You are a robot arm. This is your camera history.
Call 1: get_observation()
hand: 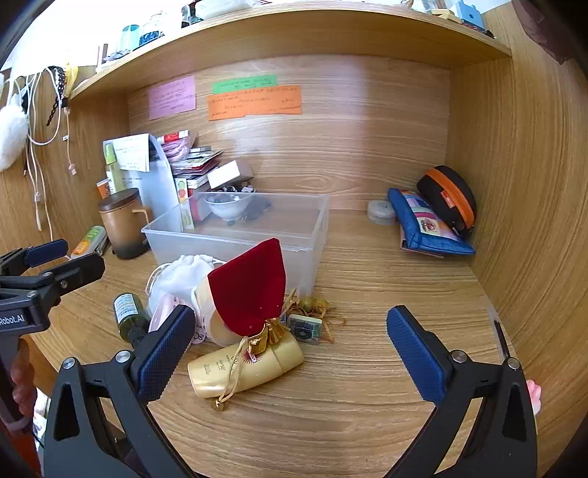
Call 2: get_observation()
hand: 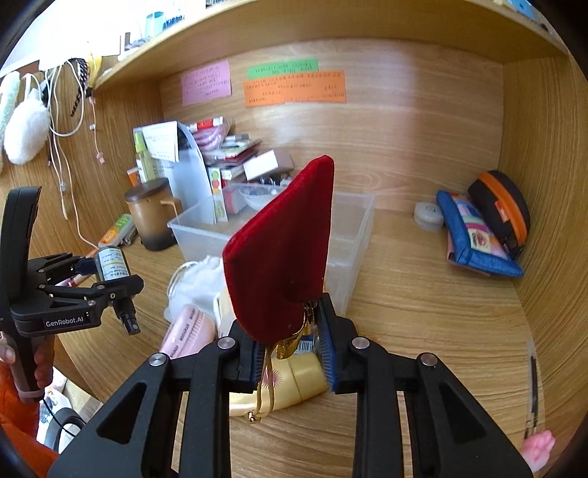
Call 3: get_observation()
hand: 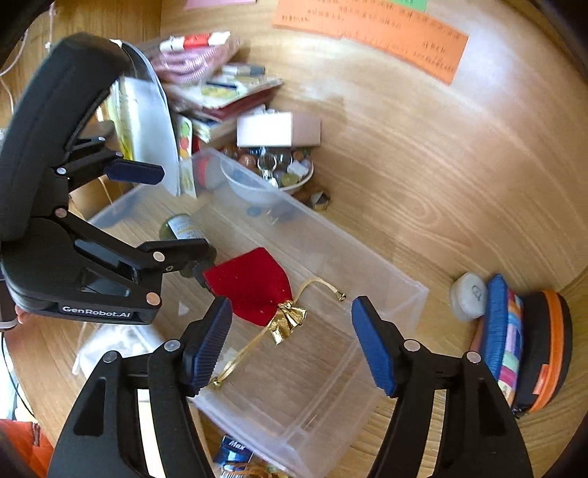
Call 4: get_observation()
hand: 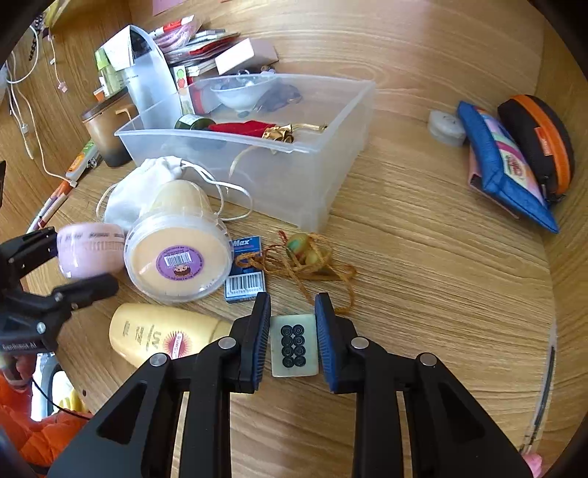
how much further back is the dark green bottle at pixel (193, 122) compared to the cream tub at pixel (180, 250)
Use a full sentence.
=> How much farther the dark green bottle at pixel (193, 122) is than the cream tub at pixel (180, 250) from the camera: 4.0 inches.
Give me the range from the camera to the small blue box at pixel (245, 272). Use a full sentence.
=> The camera sees the small blue box at pixel (245, 272) at a depth of 5.9 inches.
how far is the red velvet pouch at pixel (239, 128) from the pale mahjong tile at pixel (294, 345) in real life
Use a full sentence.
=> The pale mahjong tile at pixel (294, 345) and the red velvet pouch at pixel (239, 128) sit about 8.8 inches from each other.
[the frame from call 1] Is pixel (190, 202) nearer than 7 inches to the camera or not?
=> Nope
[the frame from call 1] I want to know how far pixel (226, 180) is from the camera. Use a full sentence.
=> The z-distance from the camera to pixel (226, 180) is 16.8 inches.
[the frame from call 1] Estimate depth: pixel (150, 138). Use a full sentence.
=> From the lens, pixel (150, 138) is about 12.3 inches away.
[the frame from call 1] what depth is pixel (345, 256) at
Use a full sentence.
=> The depth at pixel (345, 256) is 13.7 inches.
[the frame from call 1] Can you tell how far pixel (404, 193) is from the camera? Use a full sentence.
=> The camera sees pixel (404, 193) at a depth of 15.4 inches.
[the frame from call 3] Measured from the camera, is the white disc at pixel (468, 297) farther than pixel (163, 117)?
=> Yep
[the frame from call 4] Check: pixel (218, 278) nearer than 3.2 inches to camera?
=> Nope
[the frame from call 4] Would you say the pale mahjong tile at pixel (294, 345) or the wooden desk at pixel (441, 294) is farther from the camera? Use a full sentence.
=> Checking the pale mahjong tile at pixel (294, 345) against the wooden desk at pixel (441, 294), the farther from the camera turns out to be the wooden desk.
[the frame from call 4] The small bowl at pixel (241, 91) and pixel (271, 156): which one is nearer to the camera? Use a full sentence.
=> Of the small bowl at pixel (241, 91) and pixel (271, 156), the shallower in depth is pixel (271, 156).
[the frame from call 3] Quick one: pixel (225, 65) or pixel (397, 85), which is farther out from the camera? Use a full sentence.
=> Between pixel (397, 85) and pixel (225, 65), the object deeper in the scene is pixel (225, 65).
